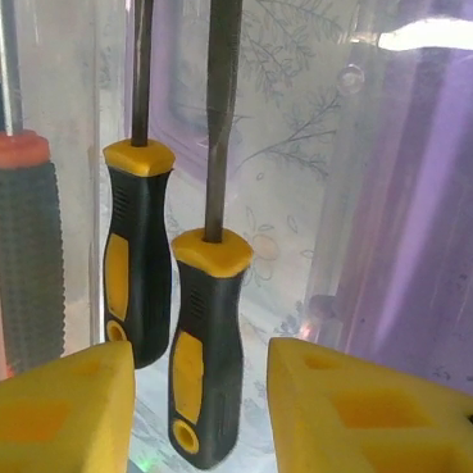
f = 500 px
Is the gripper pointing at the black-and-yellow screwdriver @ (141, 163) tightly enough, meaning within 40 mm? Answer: Yes.
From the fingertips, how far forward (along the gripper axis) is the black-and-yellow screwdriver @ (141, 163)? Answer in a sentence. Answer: The gripper's remaining advance to be level with the black-and-yellow screwdriver @ (141, 163) is 32 mm.
